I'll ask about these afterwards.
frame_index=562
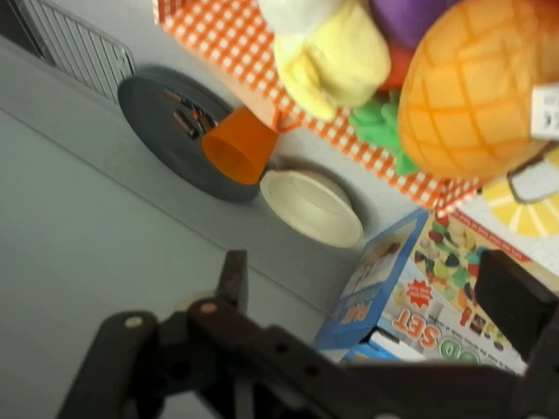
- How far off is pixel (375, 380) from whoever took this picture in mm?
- Roughly 89 mm from the viewpoint.
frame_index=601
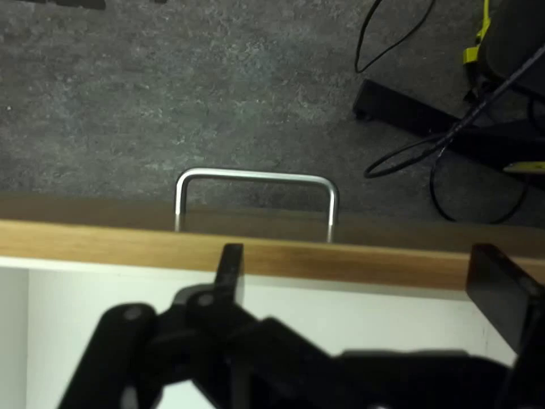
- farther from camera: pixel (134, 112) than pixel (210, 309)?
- Yes.
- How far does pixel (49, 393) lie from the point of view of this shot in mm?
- About 335 mm.
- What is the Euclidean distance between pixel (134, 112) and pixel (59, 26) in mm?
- 269 mm
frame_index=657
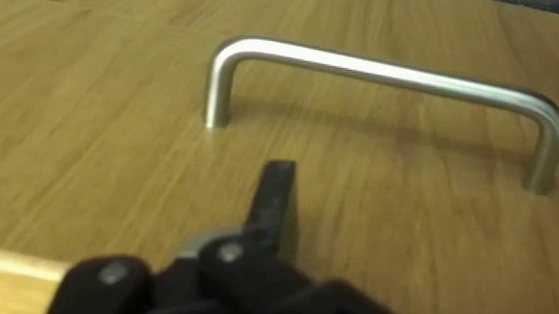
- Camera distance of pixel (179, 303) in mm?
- Around 117 mm.
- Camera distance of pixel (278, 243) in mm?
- Roughly 130 mm from the viewpoint.
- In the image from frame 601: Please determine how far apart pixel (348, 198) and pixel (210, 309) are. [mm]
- Around 965 mm.
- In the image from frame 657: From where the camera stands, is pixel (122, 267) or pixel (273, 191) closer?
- I'd say pixel (122, 267).
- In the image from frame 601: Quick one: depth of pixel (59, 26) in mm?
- It's roughly 1011 mm from the lens.
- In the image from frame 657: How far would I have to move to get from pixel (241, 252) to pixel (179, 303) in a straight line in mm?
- I get 13 mm.
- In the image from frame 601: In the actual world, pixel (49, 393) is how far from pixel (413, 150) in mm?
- Best guess: 924 mm.
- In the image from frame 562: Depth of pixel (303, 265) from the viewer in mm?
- Its depth is about 678 mm.
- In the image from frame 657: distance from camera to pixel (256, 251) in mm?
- The depth is 119 mm.
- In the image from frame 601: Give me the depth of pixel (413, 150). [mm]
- It's about 1036 mm away.
